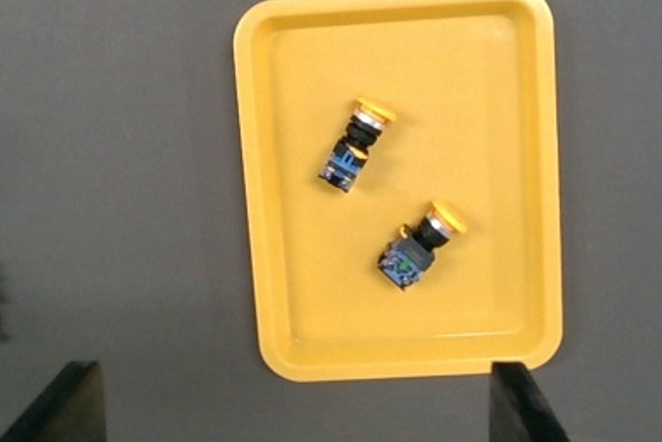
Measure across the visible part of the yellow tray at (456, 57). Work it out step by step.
Physical size ≈ 26.4 cm
Edges: (246, 193), (556, 174)
Size in pixels = √((556 - 246)² + (193 - 174)²) = 311 px
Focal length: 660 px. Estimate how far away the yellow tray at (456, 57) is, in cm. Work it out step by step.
Distance = focal length × physical size / size in pixels = 660 × 26.4 / 311 = 56.0 cm
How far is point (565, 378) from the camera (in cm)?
60.6
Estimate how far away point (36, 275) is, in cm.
62.4
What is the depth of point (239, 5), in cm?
58.3
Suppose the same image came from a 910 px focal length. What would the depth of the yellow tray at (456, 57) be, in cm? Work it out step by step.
Distance = focal length × physical size / size in pixels = 910 × 26.4 / 311 = 77.2 cm
